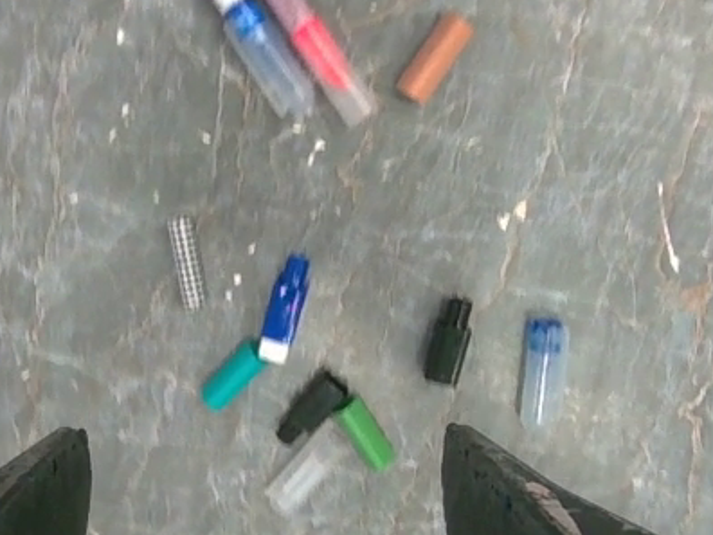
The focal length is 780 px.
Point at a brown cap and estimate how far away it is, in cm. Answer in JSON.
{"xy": [436, 56], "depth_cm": 27.1}
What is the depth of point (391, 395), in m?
0.32
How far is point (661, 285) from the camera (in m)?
0.29
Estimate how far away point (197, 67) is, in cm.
28.9
